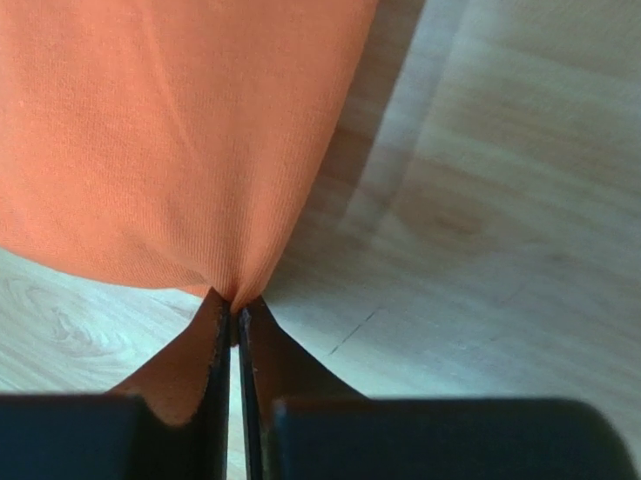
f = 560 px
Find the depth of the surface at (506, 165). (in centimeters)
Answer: 11.0 centimeters
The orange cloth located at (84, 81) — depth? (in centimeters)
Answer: 12.1 centimeters
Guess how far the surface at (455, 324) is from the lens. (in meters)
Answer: 0.133 meters
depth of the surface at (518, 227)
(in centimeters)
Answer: 11.5 centimeters
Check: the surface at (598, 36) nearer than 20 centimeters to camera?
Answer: Yes
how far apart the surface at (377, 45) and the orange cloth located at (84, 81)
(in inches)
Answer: 2.6 inches
